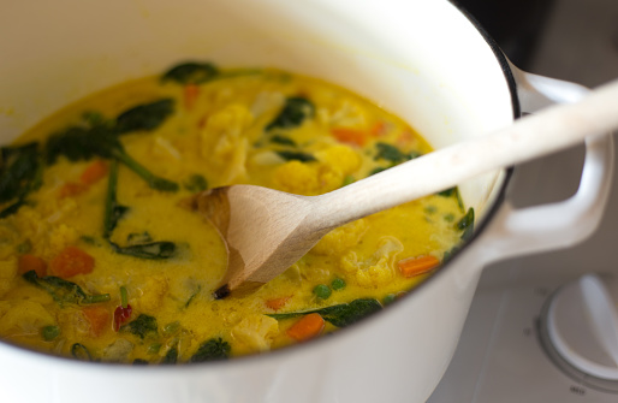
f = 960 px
What's the distance to the pot handle at pixel (560, 213) from the camera position? Use metres. Tell me briefly.

Roughly 0.358 metres from the viewpoint.

Estimate how far from the lens the green leafy vegetable at pixel (110, 142) is. Use metres. Tell me briefly.

0.542 metres, roughly.

depth of the spot at pixel (608, 342)
Use metres. Tell me briefly.

Looks like 0.430 metres.

From this vantage point, how far off is the cauliflower floret at pixel (227, 141)? Use metres. Tell me briefly.

0.535 metres or so.

How distant is the cauliflower floret at pixel (227, 141) from the pot handle at pixel (560, 213)? Use metres. Tell me briefly.

Roughly 0.228 metres in a straight line.

The spot at pixel (237, 118) or the spot at pixel (42, 315), which one's closer? Answer in a sentence.

Pretty sure it's the spot at pixel (42, 315).

